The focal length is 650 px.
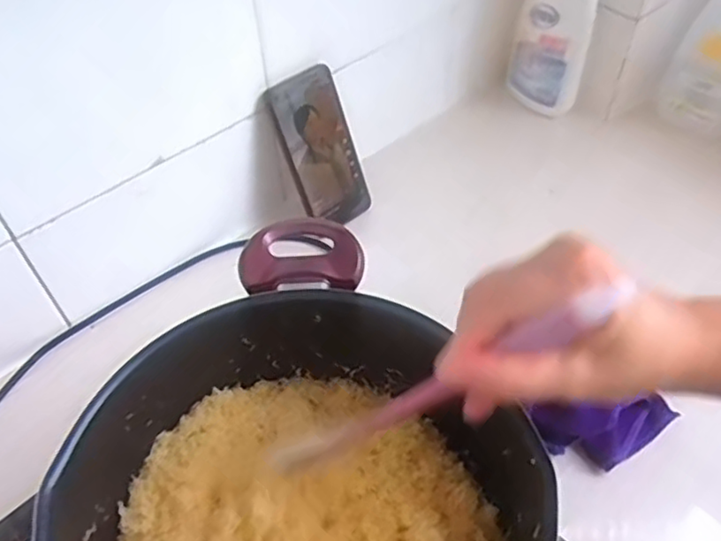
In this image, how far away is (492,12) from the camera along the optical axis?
31.73 inches

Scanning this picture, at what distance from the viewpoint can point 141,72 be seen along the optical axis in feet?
1.971

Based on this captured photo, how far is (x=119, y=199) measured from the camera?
1.894ft

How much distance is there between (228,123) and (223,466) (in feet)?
1.093

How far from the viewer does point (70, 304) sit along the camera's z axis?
0.604m

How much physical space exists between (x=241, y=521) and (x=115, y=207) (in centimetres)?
31.8

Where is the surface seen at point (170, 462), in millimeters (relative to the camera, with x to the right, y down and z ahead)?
(-121, 122, 415)

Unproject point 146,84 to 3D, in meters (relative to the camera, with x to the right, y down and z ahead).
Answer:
(-0.196, -0.170, 0.600)

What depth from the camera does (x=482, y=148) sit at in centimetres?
78.0

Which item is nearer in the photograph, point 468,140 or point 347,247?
point 347,247

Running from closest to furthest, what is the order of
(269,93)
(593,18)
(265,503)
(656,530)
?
1. (265,503)
2. (269,93)
3. (593,18)
4. (656,530)

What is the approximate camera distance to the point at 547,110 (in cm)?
81.5

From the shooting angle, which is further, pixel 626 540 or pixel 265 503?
pixel 626 540

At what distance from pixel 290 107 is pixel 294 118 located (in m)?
0.011

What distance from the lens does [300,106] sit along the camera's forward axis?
0.636 metres

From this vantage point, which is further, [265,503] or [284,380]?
[284,380]

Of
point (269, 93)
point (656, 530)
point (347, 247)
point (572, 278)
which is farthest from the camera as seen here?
point (656, 530)

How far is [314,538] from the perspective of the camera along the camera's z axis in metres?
0.393

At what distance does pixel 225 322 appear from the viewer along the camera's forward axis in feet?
1.337

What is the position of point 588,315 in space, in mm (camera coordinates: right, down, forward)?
(93, 18, 266)

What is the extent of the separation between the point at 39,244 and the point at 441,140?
44.8 cm

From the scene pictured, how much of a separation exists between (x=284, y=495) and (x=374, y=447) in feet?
0.211

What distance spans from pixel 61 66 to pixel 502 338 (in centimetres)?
47.2
